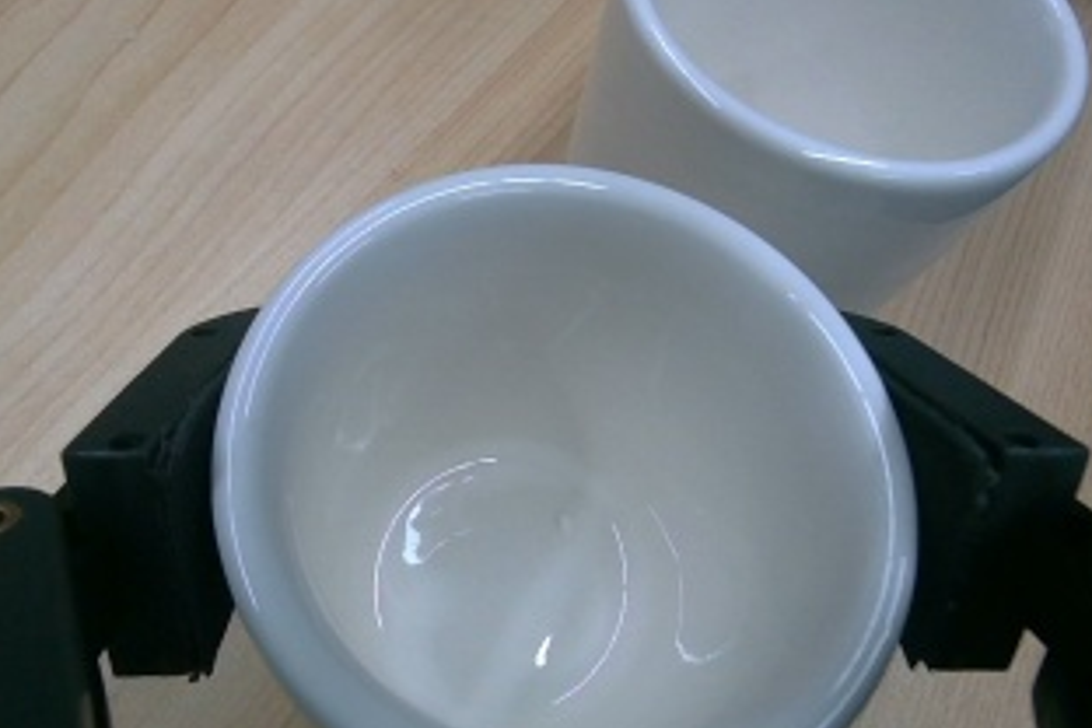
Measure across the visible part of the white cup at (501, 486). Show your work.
Real span ≈ 7.1 cm
Endpoints: (215, 486), (908, 486)
Apparent span = 908 − 215 = 693 px
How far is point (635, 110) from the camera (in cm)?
9.9
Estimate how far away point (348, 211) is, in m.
0.163
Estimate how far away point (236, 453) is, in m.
0.078
